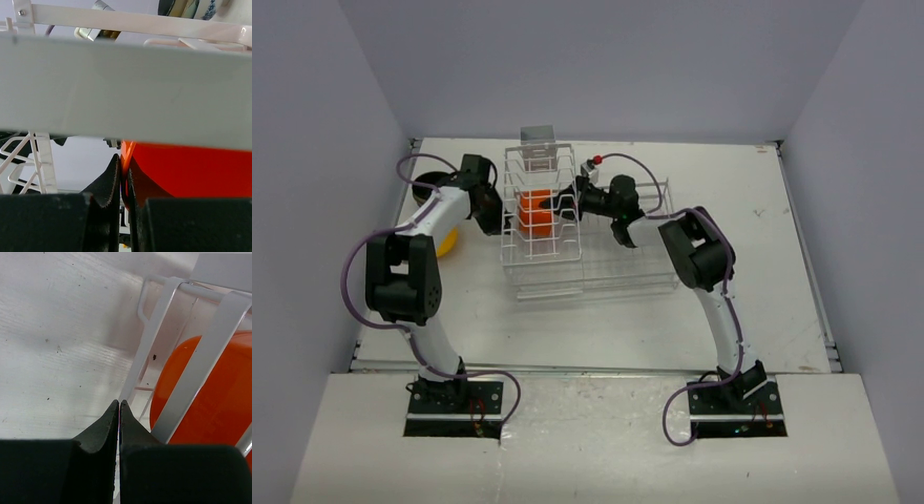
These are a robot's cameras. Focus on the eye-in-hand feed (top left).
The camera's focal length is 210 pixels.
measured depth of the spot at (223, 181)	0.159 m
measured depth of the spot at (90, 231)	0.036 m
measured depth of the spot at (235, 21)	0.280 m
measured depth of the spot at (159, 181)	0.159 m
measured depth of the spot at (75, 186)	0.824 m
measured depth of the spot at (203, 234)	0.030 m
